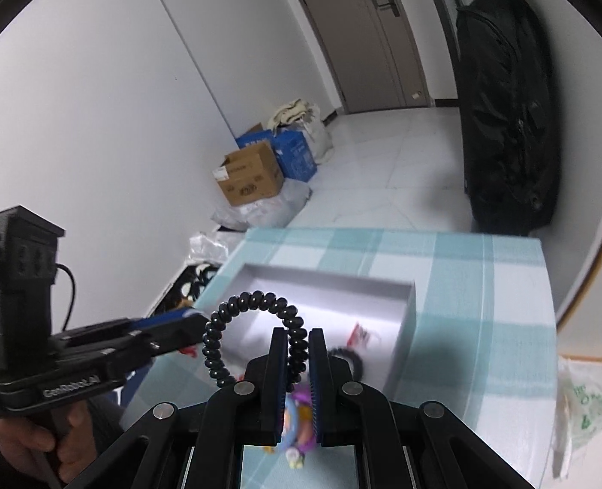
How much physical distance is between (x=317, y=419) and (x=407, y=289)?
0.15 m

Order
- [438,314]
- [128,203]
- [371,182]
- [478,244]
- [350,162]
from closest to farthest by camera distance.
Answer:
[438,314]
[478,244]
[128,203]
[371,182]
[350,162]

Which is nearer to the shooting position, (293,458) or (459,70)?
(293,458)

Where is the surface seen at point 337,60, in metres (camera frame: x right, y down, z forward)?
(0.334, -1.694, 1.975)

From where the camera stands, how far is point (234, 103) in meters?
1.31

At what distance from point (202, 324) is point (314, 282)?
0.12m

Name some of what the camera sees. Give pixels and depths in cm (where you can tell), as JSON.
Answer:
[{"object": "plastic bag", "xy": [588, 407]}, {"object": "box", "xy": [326, 285], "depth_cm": 24.3}, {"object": "black spiral hair tie", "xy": [245, 313]}]

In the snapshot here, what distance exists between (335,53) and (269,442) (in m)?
2.62

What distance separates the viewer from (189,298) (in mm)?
983

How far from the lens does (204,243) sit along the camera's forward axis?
1114 millimetres

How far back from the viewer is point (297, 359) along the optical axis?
0.11 m

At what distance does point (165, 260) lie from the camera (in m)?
1.06

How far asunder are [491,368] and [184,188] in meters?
1.24

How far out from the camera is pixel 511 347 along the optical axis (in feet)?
0.53

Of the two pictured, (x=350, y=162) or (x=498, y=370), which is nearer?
(x=498, y=370)

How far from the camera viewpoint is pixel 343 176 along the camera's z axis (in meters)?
1.39

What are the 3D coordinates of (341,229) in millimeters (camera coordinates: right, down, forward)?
(57, -21, 371)

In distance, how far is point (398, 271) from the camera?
281 millimetres
